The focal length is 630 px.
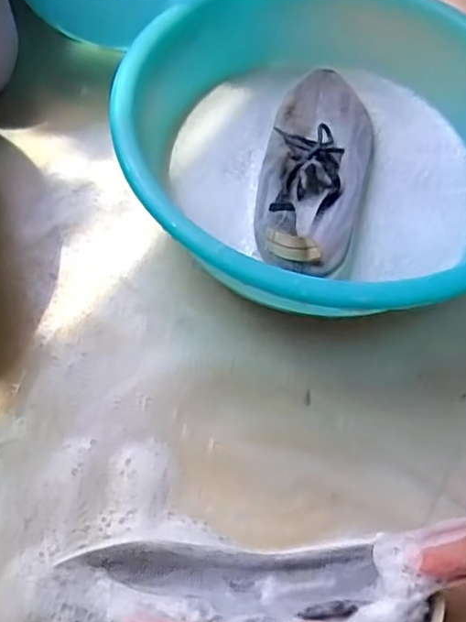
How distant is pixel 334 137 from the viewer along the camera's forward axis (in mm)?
624

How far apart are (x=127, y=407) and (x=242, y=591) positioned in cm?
16.8

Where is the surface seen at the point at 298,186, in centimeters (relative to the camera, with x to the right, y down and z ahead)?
(6.0, -11.7, 58.4)

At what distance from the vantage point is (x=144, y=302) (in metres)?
0.581

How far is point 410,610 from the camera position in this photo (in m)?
0.423

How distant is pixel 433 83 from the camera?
645 millimetres

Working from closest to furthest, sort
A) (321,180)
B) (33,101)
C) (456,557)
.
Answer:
(456,557), (321,180), (33,101)

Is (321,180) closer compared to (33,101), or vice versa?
(321,180)

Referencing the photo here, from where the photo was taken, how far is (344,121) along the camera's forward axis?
2.047 feet

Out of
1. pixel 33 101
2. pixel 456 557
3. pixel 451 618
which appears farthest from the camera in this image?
pixel 33 101

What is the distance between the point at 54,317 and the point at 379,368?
29.4cm

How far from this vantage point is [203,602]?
44.6 centimetres

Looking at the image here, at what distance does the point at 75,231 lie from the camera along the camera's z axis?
2.010 ft

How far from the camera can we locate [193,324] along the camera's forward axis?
56.9 cm

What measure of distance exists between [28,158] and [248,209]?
24.8 cm

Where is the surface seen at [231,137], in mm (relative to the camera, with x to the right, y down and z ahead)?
(-2, -173, 621)

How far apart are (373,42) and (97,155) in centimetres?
30.9

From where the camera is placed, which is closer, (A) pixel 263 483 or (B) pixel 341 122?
(A) pixel 263 483

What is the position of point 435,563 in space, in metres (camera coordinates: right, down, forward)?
(0.132, 0.164, 0.426)

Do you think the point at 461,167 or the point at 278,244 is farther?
the point at 461,167

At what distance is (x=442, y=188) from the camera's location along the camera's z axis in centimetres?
61.1

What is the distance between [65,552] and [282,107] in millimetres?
449

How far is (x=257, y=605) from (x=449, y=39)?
531mm
